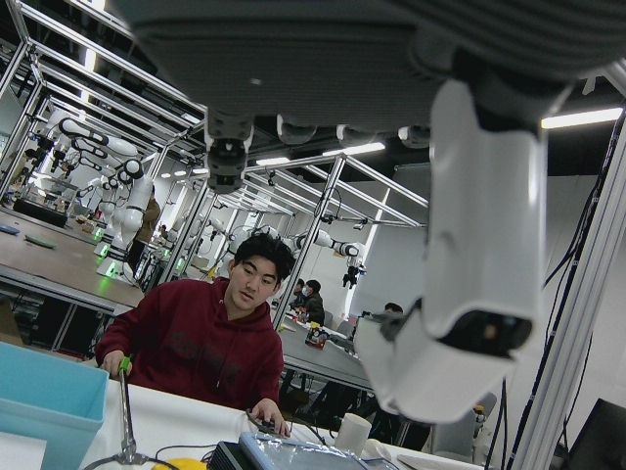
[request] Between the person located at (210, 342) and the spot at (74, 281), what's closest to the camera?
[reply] The person located at (210, 342).
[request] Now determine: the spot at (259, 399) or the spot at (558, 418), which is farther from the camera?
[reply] The spot at (259, 399).
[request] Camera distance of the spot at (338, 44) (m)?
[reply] 0.082 meters.
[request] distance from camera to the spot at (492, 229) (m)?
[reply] 0.080 meters.
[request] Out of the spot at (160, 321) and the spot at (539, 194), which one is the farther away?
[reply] The spot at (160, 321).
